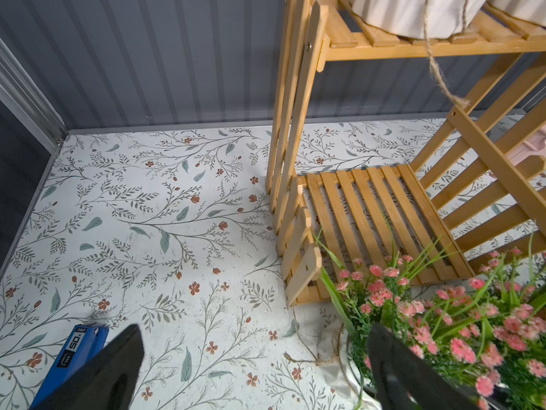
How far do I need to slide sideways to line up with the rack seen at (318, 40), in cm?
right: 4.4 centimeters
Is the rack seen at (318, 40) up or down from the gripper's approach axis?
up
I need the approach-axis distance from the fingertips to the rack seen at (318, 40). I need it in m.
about 0.124 meters
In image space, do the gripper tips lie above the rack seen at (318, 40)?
no
